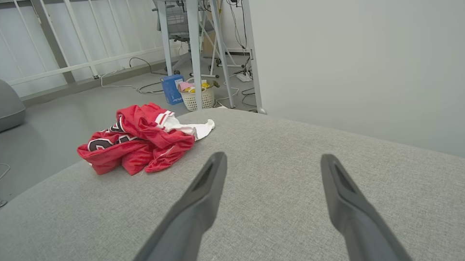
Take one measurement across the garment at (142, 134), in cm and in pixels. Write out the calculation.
Actual size ~ 11.9 cm
Edge pixels: (120, 109), (170, 166)
Size in the image = sqrt((170 - 120)**2 + (166 - 109)**2) = 76 px
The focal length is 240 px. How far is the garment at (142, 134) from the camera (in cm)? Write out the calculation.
Distance from the camera = focal length * actual size / size in the image = 240 * 11.9 / 76 = 37.6 cm
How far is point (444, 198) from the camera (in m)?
0.261
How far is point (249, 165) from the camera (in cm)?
35.6
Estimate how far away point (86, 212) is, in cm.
31.8
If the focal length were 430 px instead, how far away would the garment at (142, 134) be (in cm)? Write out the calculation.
Distance from the camera = focal length * actual size / size in the image = 430 * 11.9 / 76 = 67.3 cm
